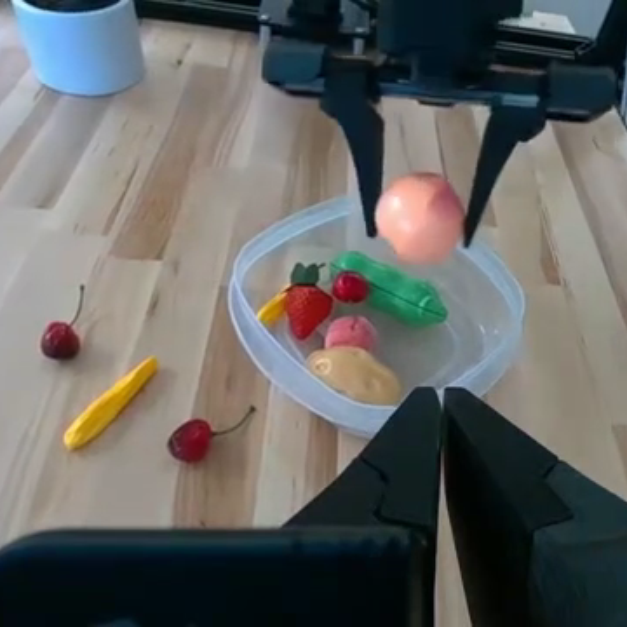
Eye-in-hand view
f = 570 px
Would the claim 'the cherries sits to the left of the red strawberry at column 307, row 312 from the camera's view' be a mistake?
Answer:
no
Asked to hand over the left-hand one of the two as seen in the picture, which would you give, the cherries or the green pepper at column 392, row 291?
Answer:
the cherries
